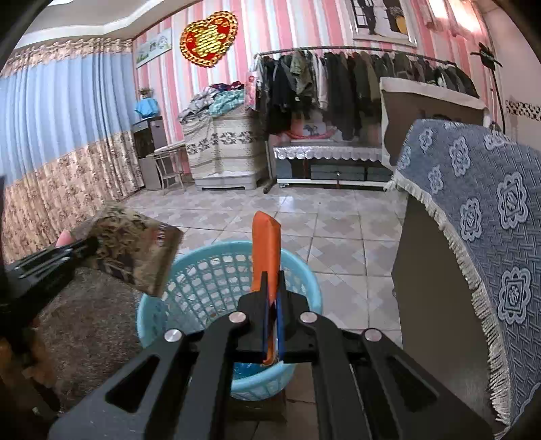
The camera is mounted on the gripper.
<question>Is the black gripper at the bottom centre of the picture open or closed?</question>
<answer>Mostly closed</answer>
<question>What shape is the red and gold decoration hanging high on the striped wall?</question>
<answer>A heart</answer>
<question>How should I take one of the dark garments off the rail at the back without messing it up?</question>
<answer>Lift it off by its hanger</answer>
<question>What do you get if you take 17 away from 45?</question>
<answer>28</answer>
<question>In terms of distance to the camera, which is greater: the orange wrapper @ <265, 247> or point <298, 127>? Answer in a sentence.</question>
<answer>Of the orange wrapper @ <265, 247> and point <298, 127>, the more distant from the viewpoint is point <298, 127>.</answer>
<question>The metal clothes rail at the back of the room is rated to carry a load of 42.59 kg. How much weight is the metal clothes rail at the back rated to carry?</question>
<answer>The clothes rail is rated to carry 42.59 kg.</answer>
